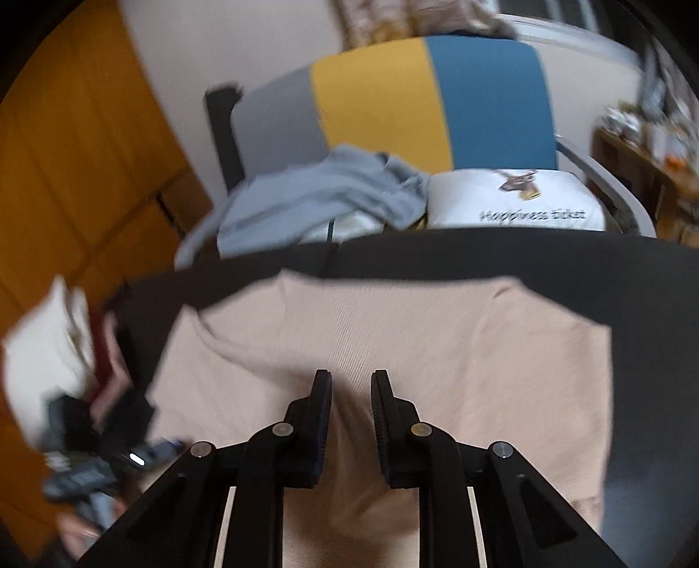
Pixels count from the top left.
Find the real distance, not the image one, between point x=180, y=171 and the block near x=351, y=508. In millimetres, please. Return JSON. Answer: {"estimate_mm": null}
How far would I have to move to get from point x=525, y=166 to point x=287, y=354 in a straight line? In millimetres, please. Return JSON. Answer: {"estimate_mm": 845}
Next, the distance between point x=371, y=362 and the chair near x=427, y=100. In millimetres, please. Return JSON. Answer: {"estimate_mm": 772}
